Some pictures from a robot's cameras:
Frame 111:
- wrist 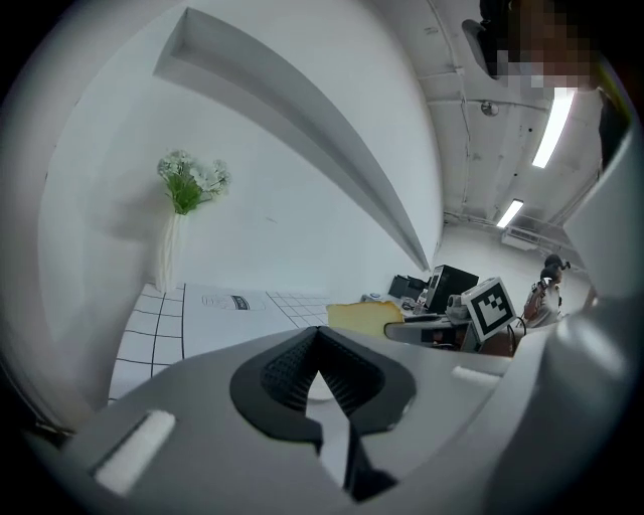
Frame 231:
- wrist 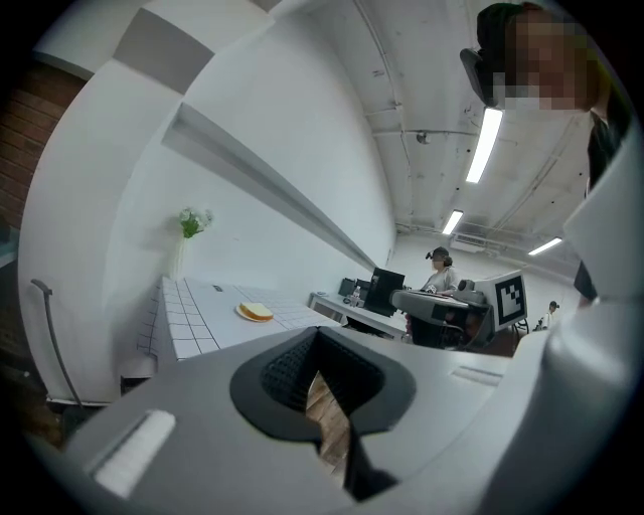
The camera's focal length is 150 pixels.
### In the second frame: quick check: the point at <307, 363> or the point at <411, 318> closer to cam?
point at <307, 363>

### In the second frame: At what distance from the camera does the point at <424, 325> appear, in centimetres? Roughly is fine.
17

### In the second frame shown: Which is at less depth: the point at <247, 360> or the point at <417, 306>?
point at <247, 360>

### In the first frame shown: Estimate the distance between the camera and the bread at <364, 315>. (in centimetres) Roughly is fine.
26

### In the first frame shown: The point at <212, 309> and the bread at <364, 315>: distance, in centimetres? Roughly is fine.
37

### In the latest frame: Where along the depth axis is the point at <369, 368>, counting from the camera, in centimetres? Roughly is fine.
6

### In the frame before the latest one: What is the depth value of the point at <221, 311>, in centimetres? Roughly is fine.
35

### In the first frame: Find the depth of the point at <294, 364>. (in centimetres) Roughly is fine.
8

